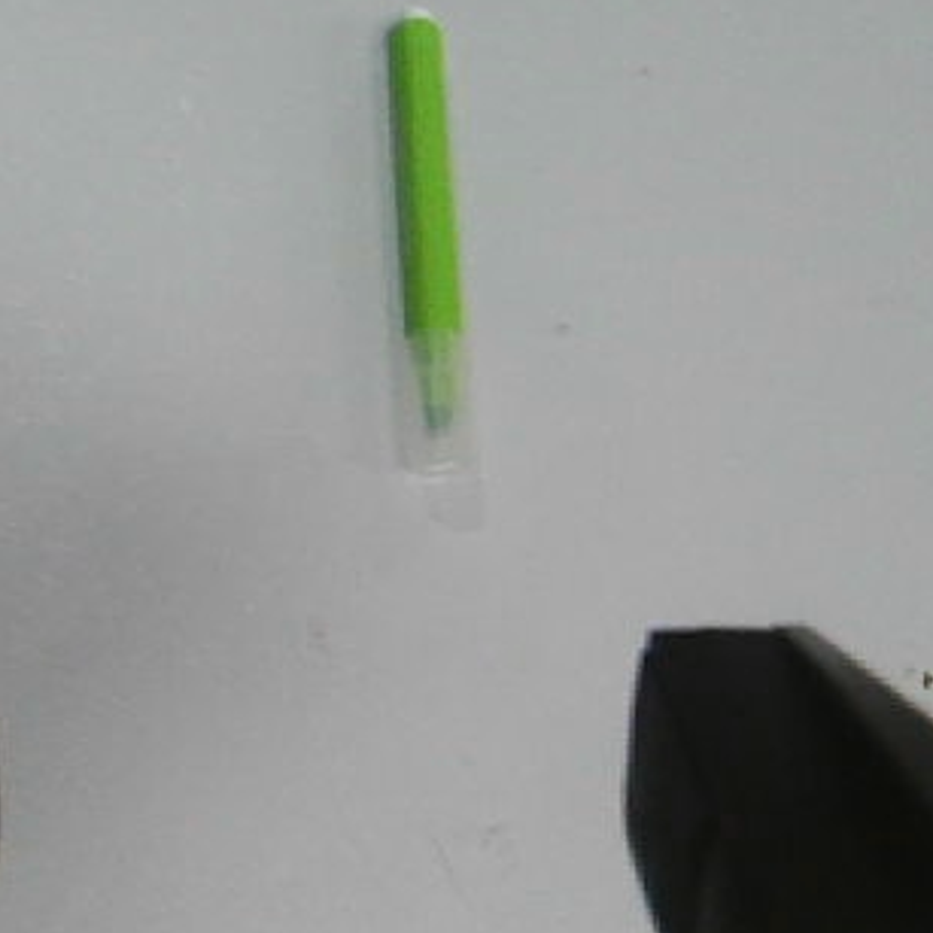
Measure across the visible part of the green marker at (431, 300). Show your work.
Actual size: about 12.6 cm
Opposite edges: (418, 13), (440, 471)
Apparent size = sqrt((440 - 418)^2 + (471 - 13)^2) = 459 px
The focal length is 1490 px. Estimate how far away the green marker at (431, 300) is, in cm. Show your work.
Distance = focal length * actual size / apparent size = 1490 * 12.6 / 459 = 40.9 cm
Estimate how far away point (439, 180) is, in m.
0.395
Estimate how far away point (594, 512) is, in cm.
37.9
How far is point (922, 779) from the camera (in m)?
0.087
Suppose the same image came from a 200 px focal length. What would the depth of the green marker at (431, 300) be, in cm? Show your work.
Distance = focal length * actual size / apparent size = 200 * 12.6 / 459 = 5.5 cm
